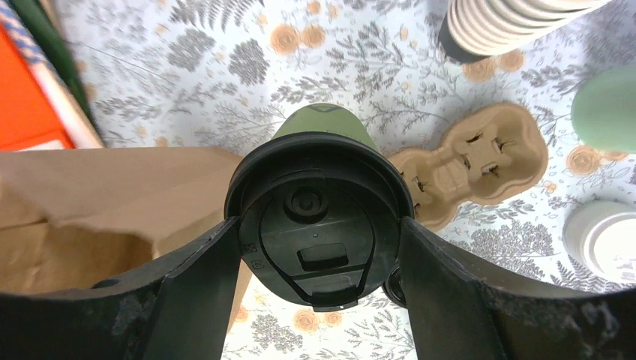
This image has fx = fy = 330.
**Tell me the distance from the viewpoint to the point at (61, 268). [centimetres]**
25.4

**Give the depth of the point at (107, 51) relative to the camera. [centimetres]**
48.3

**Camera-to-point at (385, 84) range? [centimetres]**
43.9

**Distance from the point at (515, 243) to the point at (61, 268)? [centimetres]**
51.0

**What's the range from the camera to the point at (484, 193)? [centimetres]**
38.2

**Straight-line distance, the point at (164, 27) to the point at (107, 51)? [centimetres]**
9.9

